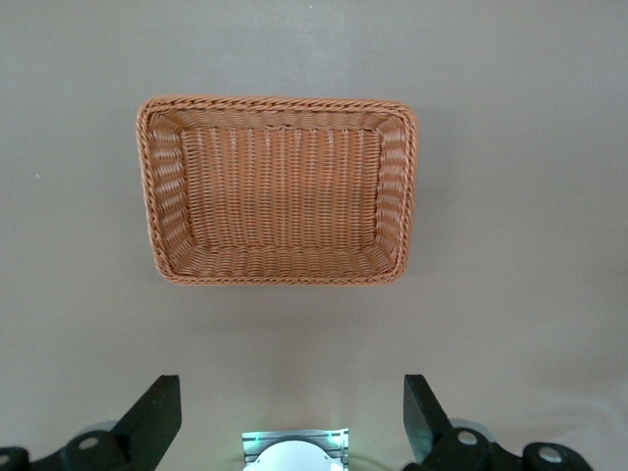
Could you estimate how far the brown basket at (276, 101) is from the fingertips of the gripper? Reply in plain English.
It measures 36.9 cm.
